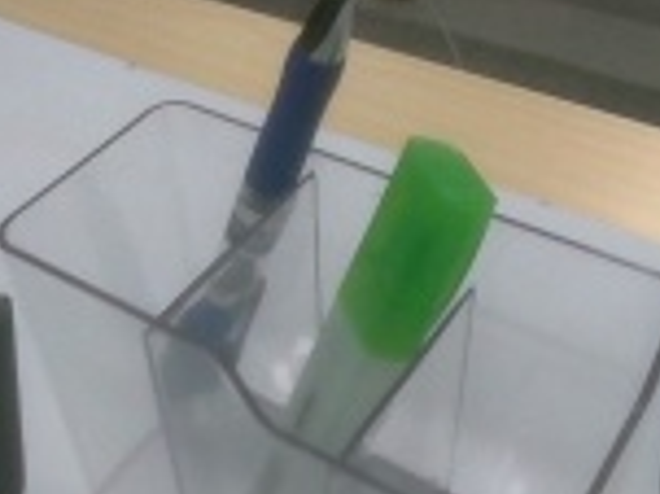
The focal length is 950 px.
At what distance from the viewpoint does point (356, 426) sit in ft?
0.635

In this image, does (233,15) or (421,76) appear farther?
(233,15)

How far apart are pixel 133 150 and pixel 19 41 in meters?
0.266

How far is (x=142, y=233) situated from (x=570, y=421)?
0.353 feet

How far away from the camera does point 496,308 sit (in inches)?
8.19

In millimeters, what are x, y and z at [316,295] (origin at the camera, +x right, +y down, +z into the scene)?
(-4, 12, 230)

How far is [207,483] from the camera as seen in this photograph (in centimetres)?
20.5

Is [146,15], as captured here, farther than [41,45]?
Yes

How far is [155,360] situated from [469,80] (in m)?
0.309

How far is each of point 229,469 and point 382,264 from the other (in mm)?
53

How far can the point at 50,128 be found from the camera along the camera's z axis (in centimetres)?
40.0

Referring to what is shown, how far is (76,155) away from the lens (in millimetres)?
386

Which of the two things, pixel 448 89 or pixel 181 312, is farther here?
pixel 448 89

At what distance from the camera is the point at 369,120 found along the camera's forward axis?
17.13 inches

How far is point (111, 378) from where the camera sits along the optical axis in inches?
7.90

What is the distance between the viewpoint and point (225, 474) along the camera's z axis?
19.6 centimetres

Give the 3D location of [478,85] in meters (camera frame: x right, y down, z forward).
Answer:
(0.069, -0.075, 0.457)
